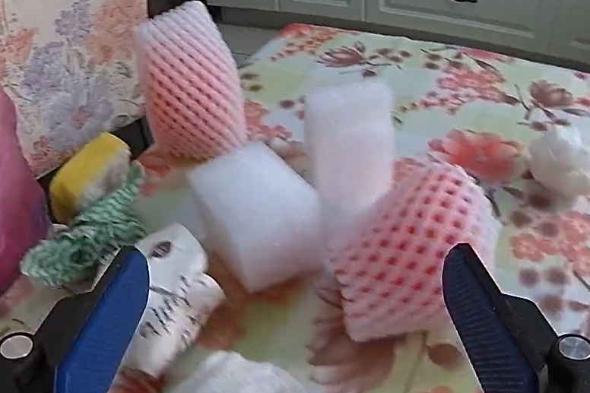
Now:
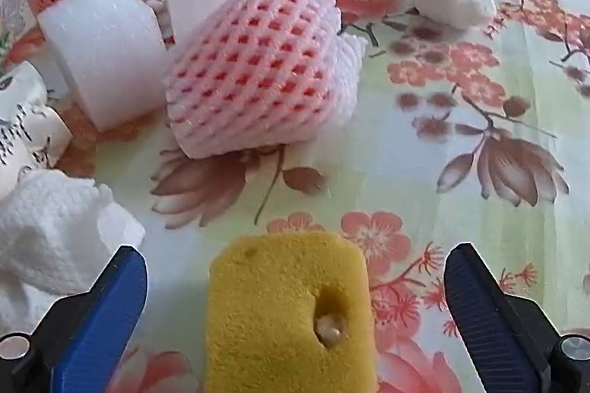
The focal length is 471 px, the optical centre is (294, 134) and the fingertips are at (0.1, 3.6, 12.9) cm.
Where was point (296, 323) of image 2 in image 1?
out of view
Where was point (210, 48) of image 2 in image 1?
[381, 237]
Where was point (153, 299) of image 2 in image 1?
out of view
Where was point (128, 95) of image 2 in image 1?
[281, 262]
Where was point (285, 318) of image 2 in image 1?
out of view
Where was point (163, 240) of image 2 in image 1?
out of view
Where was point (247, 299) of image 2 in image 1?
out of view
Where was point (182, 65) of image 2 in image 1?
[354, 251]
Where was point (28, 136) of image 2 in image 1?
[188, 304]
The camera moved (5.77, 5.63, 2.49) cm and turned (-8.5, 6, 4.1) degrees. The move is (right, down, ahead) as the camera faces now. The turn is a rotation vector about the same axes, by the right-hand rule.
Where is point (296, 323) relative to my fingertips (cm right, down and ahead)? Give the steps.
Same point in image 1: out of view, so can't triangulate
Depth ~ 13.6 cm
Right of the camera ~ 0.1 cm
Down from the camera ~ 5.8 cm
From the fingertips = (right, down, depth) - fingertips = (0.1, 5.8, 13.6) - (0.1, 3.6, 12.9) = (0.0, 2.2, 0.7) cm
Would closing now pinch that exact spot? no
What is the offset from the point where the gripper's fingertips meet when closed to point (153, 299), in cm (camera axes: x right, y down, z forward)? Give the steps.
Same point in image 1: out of view, so can't triangulate
Depth ~ 17.6 cm
Right of the camera ~ -5.7 cm
Down from the camera ~ 6.7 cm
From the fingertips = (right, down, depth) - fingertips = (-5.7, 6.7, 17.6) - (0.1, 3.6, 12.9) = (-5.8, 3.1, 4.7) cm
Would closing now pinch that exact spot? no
